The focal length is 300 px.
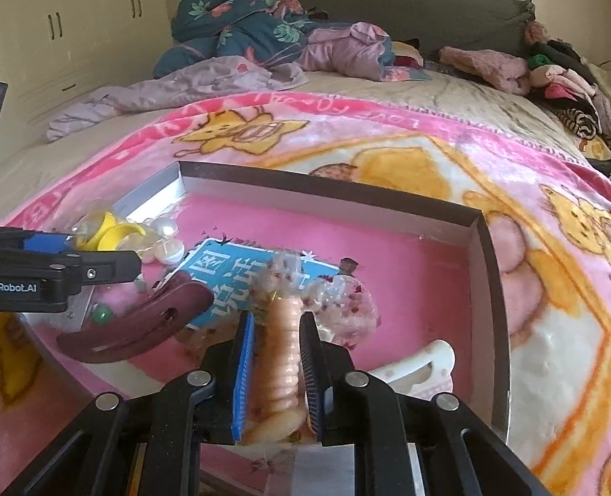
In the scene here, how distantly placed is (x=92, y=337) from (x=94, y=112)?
0.99 m

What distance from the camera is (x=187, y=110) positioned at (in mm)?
526

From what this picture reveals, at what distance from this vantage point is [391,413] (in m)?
0.06

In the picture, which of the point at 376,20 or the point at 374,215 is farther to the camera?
the point at 376,20

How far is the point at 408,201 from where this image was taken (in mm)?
238

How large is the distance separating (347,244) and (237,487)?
190 mm

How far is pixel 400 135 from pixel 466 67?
1191 millimetres

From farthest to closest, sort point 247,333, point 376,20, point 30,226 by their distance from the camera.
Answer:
point 376,20 > point 30,226 > point 247,333

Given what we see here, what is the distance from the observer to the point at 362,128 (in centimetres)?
45.3

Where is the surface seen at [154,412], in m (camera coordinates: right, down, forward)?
(-0.035, 0.040, 0.058)

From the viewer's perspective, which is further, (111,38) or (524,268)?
(111,38)

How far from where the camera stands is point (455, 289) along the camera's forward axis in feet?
0.66

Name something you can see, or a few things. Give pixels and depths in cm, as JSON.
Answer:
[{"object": "box", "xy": [326, 199], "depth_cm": 26.2}, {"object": "bed", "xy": [375, 87], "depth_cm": 85.1}]

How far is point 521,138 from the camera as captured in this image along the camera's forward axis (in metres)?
0.50

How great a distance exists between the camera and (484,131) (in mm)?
489

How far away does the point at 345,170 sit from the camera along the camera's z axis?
1.110 ft

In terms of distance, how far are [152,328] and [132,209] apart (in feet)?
0.46

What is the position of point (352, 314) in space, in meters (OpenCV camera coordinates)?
(0.025, 0.035, 0.156)
